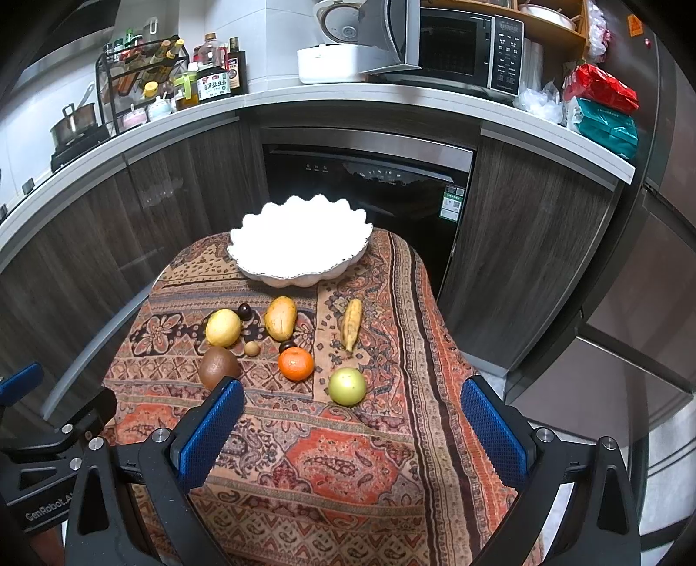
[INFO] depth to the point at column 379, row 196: 63.4 centimeters
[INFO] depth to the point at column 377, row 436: 29.4 centimeters
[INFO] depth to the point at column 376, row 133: 51.9 centimeters
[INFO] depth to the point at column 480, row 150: 43.5 centimeters
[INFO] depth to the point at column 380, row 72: 48.4 centimeters
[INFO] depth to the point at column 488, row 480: 22.3 centimeters
